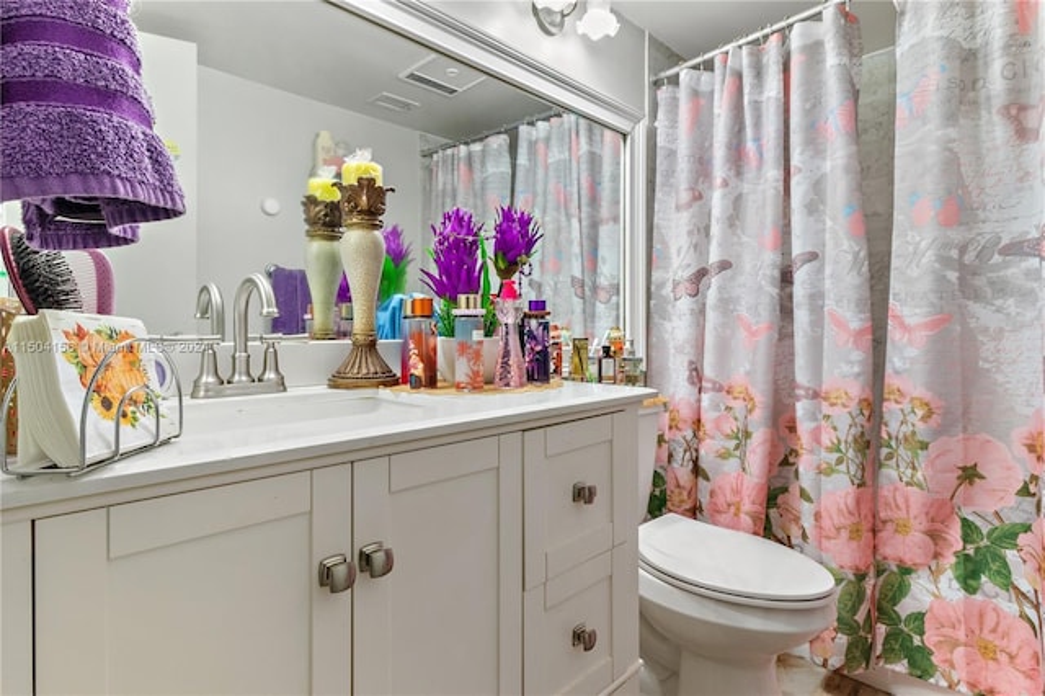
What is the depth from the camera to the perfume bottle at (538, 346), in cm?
130.4
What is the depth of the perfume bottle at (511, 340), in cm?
122.1
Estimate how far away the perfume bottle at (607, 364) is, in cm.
173.9
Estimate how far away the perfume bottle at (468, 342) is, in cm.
117.9
